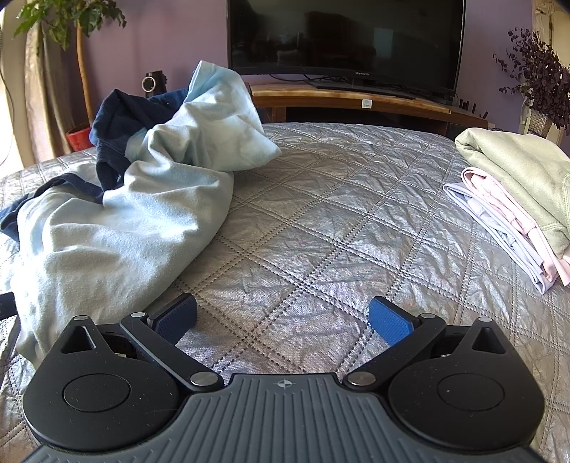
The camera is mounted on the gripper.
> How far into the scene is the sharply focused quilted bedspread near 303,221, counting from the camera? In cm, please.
Around 22.4 cm.
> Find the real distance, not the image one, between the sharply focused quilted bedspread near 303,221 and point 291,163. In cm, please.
Around 12.2 cm, point to point.
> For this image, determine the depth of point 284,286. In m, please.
Somewhere near 0.168 m.
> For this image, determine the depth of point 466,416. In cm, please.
I'd say 3.6 cm.
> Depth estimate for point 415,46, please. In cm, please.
It's about 83.2 cm away.
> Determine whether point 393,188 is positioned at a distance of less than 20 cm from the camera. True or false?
False.
